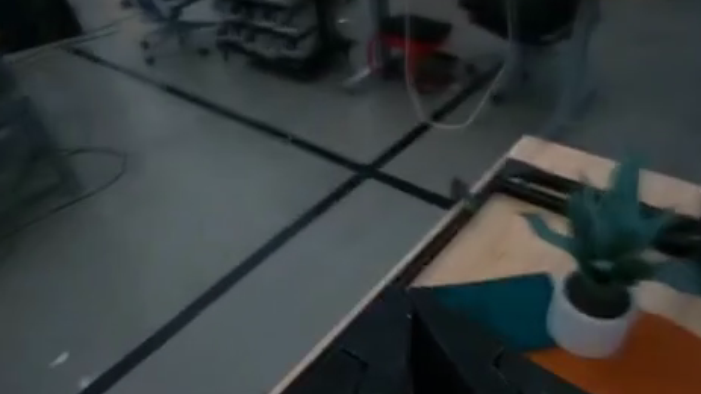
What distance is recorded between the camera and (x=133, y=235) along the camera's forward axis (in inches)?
92.62

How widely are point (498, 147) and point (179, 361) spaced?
183.0 centimetres

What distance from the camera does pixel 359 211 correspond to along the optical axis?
229.3 cm

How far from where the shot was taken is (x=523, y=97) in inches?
115.87

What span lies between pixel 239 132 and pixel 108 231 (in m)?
0.973

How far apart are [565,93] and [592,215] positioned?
7.507ft

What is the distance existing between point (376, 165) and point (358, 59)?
55.68 inches

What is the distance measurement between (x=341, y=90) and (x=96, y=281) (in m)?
1.933

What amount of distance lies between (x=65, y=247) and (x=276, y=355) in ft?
4.246

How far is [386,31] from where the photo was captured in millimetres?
3354

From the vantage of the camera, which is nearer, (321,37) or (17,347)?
(17,347)

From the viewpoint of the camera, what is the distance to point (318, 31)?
3.603m

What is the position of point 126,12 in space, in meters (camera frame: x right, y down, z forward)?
(-2.193, -1.797, 4.951)

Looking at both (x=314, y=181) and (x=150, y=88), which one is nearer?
(x=314, y=181)

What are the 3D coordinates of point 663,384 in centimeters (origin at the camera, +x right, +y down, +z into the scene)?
(37.2, 22.2, 55.4)

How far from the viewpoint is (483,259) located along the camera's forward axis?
76.5 cm

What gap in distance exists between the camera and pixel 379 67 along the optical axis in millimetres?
3490

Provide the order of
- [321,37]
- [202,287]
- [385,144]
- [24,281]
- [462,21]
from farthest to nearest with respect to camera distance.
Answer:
[462,21]
[321,37]
[385,144]
[24,281]
[202,287]

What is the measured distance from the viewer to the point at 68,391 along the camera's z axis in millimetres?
1686

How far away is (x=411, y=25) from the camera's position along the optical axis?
3279mm

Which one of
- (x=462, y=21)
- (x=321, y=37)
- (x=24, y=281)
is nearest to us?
(x=24, y=281)

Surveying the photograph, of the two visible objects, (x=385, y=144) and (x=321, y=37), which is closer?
(x=385, y=144)

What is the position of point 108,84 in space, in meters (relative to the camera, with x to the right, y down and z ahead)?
(-1.847, -0.857, 3.831)
